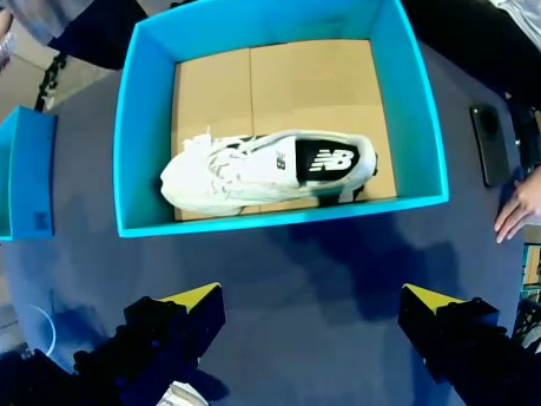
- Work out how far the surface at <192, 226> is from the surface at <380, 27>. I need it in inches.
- 15in
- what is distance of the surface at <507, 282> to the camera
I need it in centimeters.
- 31cm
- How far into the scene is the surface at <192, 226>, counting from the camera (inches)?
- 9in
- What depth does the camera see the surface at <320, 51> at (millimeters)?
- 358mm
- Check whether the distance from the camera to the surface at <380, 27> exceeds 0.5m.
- No
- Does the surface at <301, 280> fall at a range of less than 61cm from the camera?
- Yes
